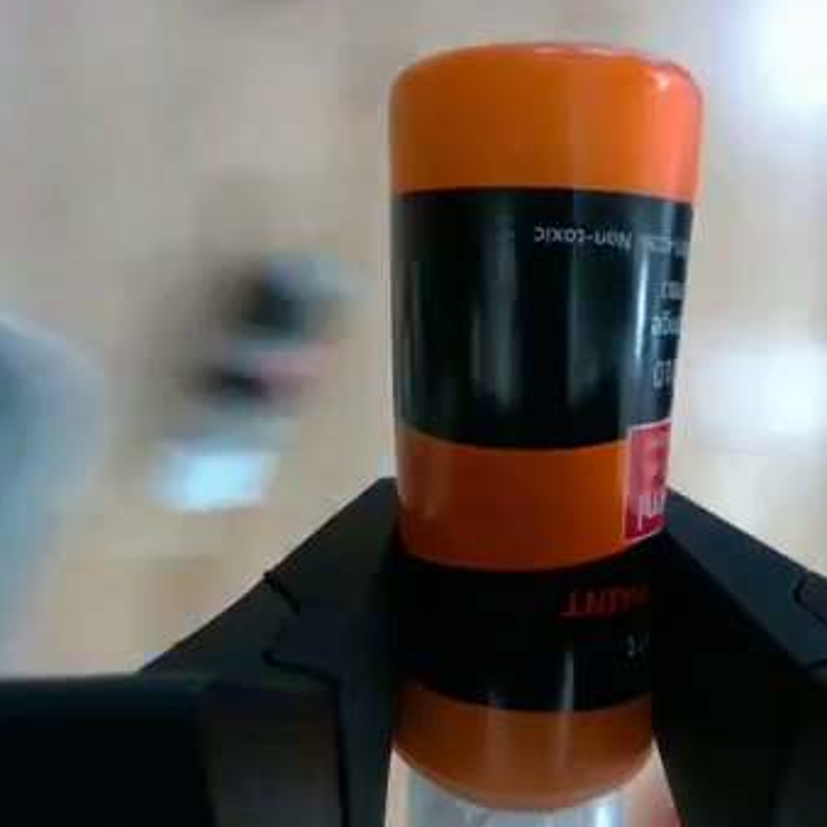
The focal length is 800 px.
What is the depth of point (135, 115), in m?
0.301
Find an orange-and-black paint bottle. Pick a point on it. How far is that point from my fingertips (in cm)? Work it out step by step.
Where the fingertips would meet: at (529, 516), depth ≈ 10.9 cm
Orange-and-black paint bottle: at (545, 130), depth ≈ 7.4 cm
Ahead = object depth - fingertip depth = 7.4 - 10.9 = -3.5 cm
Right of the fingertips ≈ -0.2 cm
Down from the fingertips ≈ -4.2 cm
Distance = √(ahead² + right² + down²) = √((-3.5)² + (-0.2)² + (-4.2)²) = 5.5 cm
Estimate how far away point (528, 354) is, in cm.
7.7
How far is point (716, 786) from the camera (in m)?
0.075
